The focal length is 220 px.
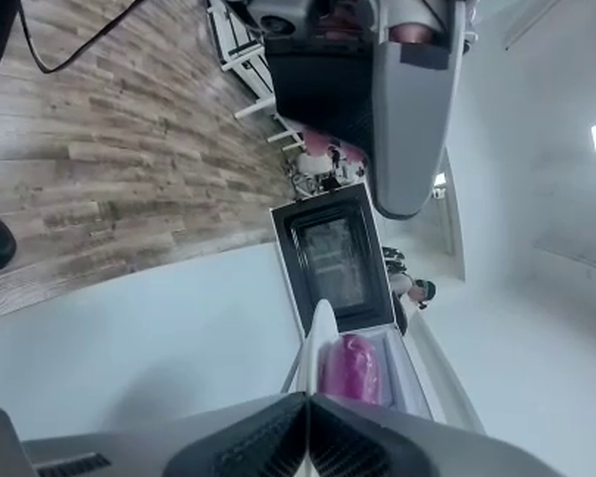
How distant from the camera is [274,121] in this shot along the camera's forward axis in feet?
13.702

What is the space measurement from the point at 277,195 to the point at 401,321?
9.035 feet

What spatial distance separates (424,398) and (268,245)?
0.444m

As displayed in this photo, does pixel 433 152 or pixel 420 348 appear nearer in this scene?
pixel 433 152

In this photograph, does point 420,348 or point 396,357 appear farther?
point 420,348

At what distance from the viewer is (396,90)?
7.9 centimetres

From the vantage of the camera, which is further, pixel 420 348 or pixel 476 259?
pixel 476 259

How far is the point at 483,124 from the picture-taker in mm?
2002

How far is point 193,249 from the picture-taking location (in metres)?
1.358

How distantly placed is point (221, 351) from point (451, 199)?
289.2 cm

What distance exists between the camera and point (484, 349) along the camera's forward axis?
1279mm

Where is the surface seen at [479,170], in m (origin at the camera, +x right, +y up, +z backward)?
(1.984, 0.860, -2.073)

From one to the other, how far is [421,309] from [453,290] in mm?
480

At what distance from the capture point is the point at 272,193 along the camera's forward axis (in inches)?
124.40

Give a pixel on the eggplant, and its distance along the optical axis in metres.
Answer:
(353, 368), 0.127 metres

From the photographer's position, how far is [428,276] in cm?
271.3

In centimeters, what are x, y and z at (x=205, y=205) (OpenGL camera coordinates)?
(-67.3, 25.5, -160.0)

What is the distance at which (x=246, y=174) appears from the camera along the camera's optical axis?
2460 mm
